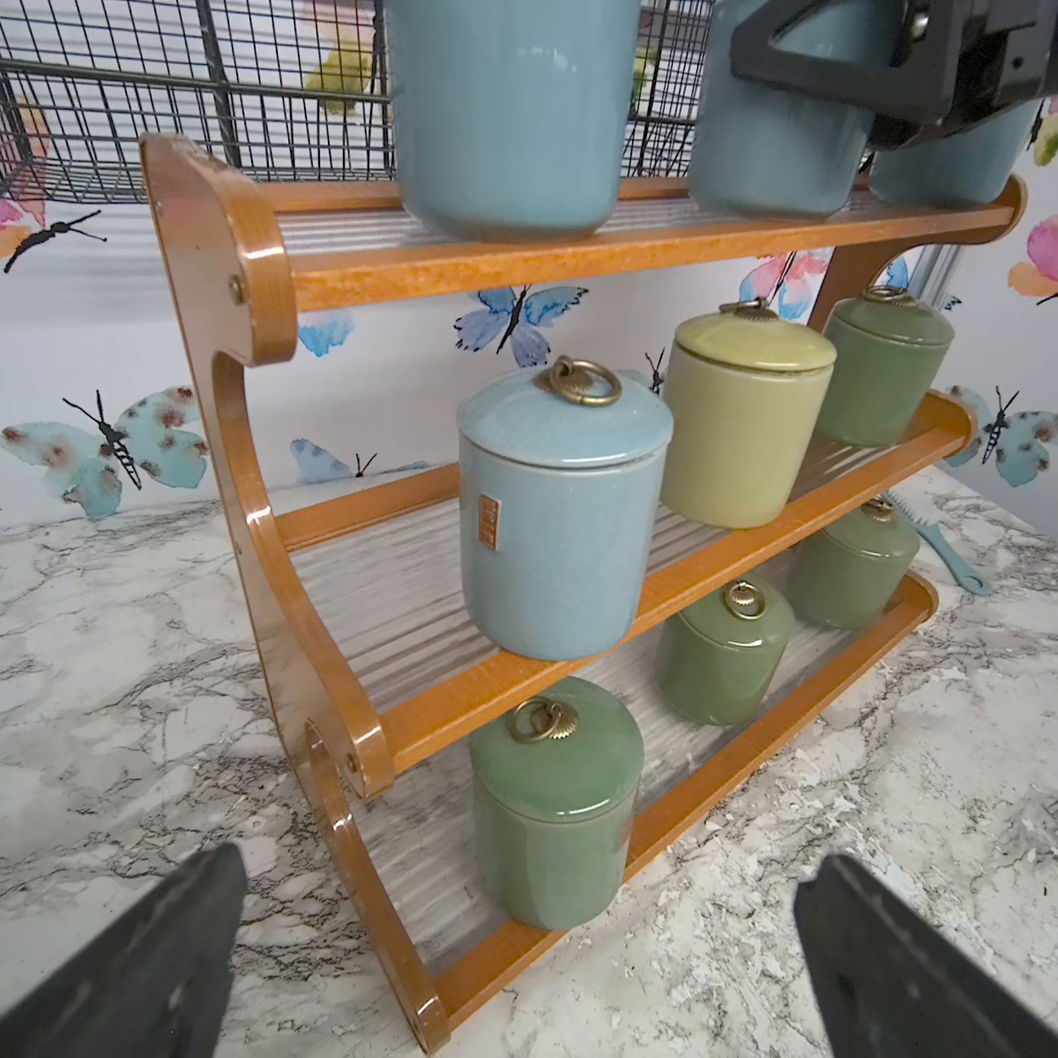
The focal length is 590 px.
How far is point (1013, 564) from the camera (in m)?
0.603
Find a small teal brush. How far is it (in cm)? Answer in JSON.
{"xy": [969, 578], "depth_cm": 57.7}
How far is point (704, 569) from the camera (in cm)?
29.1
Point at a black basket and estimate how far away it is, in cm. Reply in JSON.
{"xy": [63, 126], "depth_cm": 36.6}
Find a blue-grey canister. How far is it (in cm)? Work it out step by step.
Location: (563, 428)
Edge pixels: (521, 654), (576, 361)
Apparent size = √((576 − 521)² + (654 − 361)²) = 298 px
True size ≈ 10.5 cm
Depth = focal length × true size / apparent size = 590 × 10.5 / 298 = 20.8 cm
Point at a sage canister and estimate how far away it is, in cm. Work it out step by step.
Location: (557, 758)
Edge pixels: (473, 809), (634, 799)
Apparent size = √((634 − 473)² + (809 − 799)²) = 161 px
True size ≈ 7.0 cm
Depth = focal length × true size / apparent size = 590 × 7.0 / 161 = 25.7 cm
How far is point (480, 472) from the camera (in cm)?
20.2
